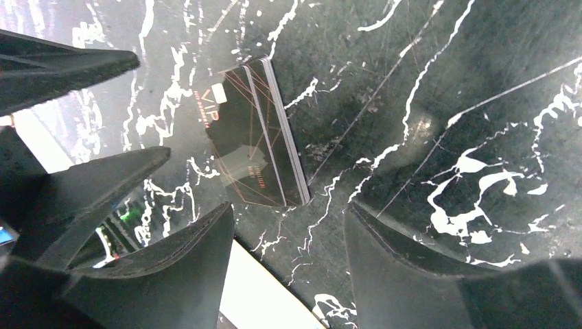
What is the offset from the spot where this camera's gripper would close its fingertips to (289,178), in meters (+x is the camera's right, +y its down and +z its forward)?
(0.001, -0.013, 0.026)

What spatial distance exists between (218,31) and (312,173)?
3.90 inches

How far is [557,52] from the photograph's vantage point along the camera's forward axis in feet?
0.306

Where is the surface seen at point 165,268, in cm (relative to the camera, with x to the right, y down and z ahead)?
(-2.9, 2.3, 6.8)

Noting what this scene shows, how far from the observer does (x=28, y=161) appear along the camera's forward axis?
0.177 m

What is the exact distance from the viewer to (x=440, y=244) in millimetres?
140

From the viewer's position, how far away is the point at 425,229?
5.59 inches

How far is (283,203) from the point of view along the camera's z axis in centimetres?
18.3

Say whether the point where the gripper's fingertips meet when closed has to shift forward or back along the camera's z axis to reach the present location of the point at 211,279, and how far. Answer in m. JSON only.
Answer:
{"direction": "back", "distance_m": 0.044}

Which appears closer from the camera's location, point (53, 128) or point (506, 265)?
point (506, 265)

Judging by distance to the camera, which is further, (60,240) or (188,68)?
(188,68)

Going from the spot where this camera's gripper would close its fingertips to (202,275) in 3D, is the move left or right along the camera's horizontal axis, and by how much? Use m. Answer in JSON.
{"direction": "left", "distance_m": 0.027}

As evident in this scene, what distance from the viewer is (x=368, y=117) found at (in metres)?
0.139

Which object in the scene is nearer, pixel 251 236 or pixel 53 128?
pixel 251 236

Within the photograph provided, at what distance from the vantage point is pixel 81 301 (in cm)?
4.6

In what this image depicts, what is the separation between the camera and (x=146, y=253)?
81 mm

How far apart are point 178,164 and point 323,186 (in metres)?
0.145

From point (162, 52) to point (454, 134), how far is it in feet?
0.638

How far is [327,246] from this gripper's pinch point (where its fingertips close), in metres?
0.053

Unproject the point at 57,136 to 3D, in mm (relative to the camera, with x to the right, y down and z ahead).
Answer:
(-337, -45, 424)

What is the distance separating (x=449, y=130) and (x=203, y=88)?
0.142 m

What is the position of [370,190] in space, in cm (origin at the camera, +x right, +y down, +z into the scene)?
(4.0, 1.2, 15.2)

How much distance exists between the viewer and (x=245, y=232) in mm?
232

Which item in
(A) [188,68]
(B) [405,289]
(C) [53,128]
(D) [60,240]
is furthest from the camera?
(C) [53,128]

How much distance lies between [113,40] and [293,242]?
0.219 m

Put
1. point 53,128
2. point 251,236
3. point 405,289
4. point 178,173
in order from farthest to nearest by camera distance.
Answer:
1. point 53,128
2. point 178,173
3. point 251,236
4. point 405,289

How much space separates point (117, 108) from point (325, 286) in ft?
0.818
